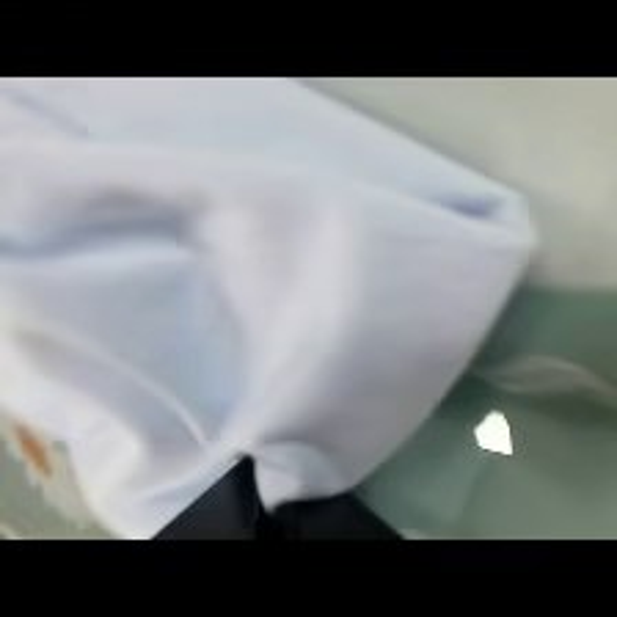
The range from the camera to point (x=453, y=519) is 16.9 centimeters.
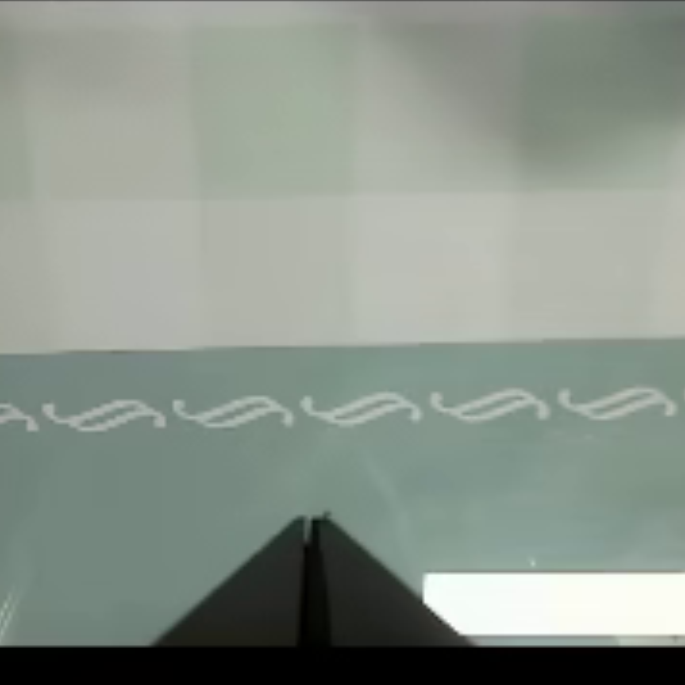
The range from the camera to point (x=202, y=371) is 25.2 centimeters.
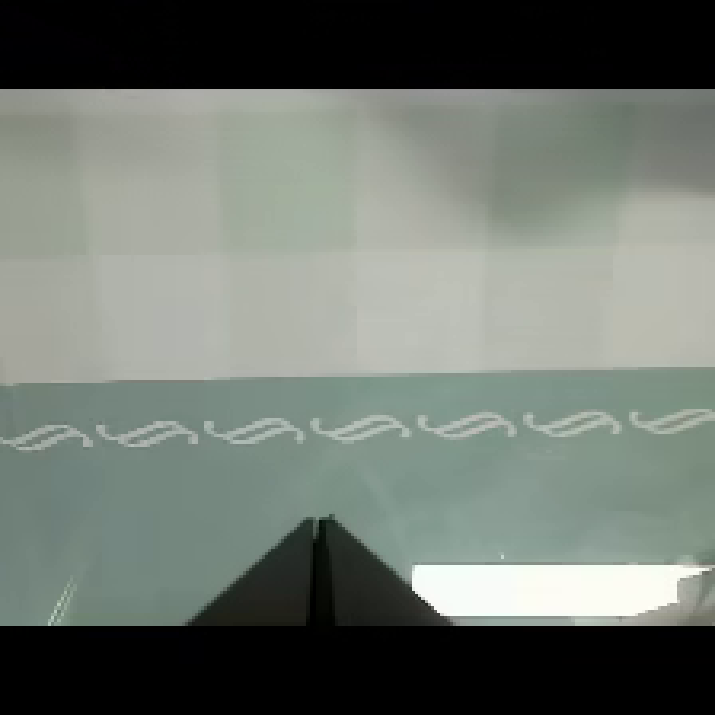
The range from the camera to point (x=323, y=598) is 17.8 centimeters.
